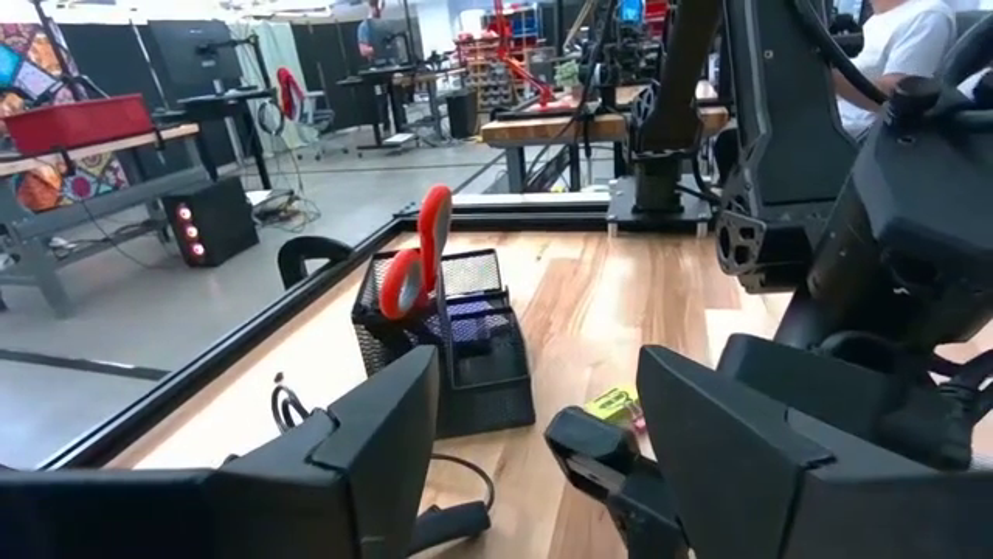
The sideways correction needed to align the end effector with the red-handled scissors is 2 in to the left.
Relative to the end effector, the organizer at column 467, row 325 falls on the left.
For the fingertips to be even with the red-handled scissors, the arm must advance 6 in.
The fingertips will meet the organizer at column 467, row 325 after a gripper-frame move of 2 in to the left, 5 in down and 12 in forward.
